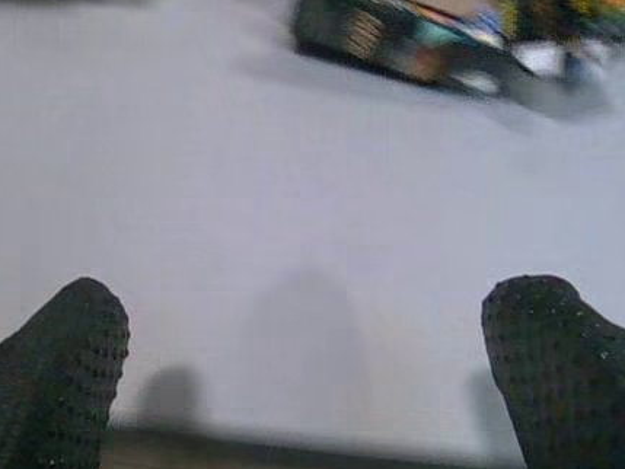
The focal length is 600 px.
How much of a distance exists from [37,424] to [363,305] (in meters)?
0.108

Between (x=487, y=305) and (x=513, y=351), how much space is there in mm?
12

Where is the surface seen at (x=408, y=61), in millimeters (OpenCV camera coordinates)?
(37, -67, 239)

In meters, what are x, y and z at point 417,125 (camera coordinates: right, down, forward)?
(0.039, -0.040, 0.230)

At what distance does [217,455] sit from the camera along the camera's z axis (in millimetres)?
131

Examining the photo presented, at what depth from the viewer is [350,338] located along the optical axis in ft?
0.497

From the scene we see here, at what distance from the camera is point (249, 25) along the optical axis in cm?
26.4

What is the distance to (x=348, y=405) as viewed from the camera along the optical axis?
13.7 centimetres

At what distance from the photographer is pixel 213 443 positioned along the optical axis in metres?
0.127

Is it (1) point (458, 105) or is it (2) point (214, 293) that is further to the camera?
(1) point (458, 105)

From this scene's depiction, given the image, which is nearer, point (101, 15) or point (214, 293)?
point (214, 293)

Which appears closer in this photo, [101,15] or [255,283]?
[255,283]

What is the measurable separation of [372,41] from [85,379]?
0.640 ft

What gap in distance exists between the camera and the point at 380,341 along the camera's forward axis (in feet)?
0.500

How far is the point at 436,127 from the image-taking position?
231 millimetres

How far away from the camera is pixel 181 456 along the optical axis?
0.130 meters

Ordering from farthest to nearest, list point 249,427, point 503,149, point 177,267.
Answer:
point 503,149 → point 177,267 → point 249,427

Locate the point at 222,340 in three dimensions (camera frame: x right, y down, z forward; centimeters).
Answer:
(-2.2, 2.6, 14.3)

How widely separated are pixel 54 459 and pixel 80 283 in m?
0.035

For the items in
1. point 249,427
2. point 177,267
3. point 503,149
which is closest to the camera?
point 249,427

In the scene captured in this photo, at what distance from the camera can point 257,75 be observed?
0.235 meters

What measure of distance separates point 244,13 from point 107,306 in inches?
8.41

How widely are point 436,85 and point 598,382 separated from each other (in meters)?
0.192
